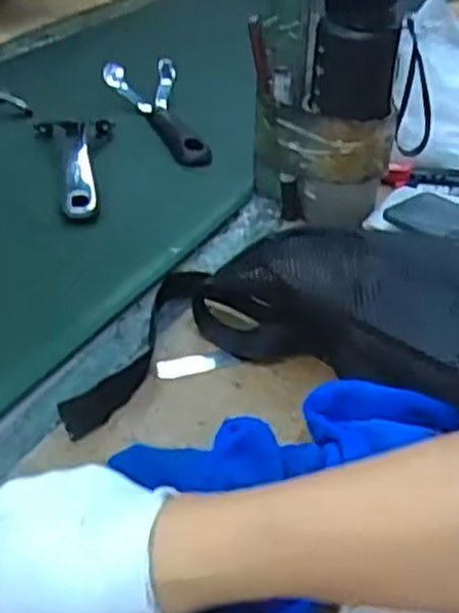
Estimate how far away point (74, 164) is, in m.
0.800
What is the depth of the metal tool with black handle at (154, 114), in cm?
91.5
